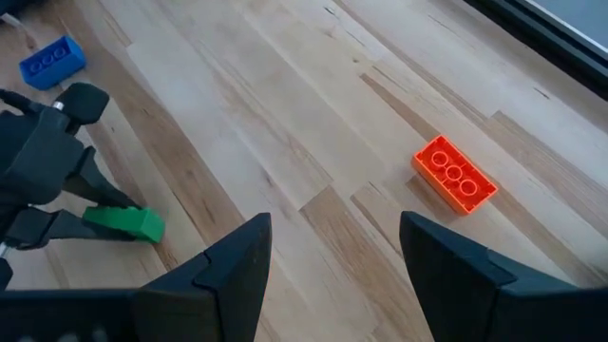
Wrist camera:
Prompt: If the image is read out row by row starting from the top, is the block at <465, 188> reached after the blue brick at <58, 61>?
A. no
B. yes
Response: B

Prompt: Which side of the blue brick at <58, 61> needs a block so the block at <465, 188> can't slide sideways into it, right or left, from the camera's view?
A. left
B. right
Response: B

Prompt: Between the block at <465, 188> and the image centre, which has the smaller pixel x-coordinate, the centre or the object?
A. the centre
B. the object
Response: A

Prompt: Holding the blue brick at <58, 61> still, which way must the gripper be shifted, right or left as the camera sees it, to end up at the blue brick at <58, 61>?
A. right
B. left
Response: B

